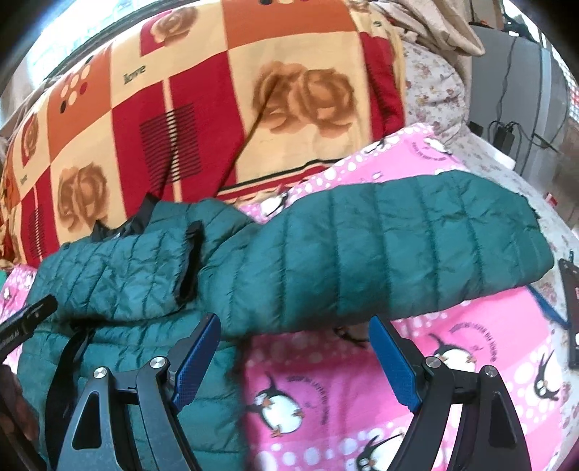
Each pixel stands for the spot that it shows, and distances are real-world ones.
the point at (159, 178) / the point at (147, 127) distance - 107 mm
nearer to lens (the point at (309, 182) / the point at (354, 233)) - the point at (354, 233)
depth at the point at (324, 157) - 337 mm
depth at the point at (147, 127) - 290 mm
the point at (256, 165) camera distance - 340 mm
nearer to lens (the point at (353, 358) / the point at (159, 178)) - the point at (353, 358)
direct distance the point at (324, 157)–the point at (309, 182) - 63 mm
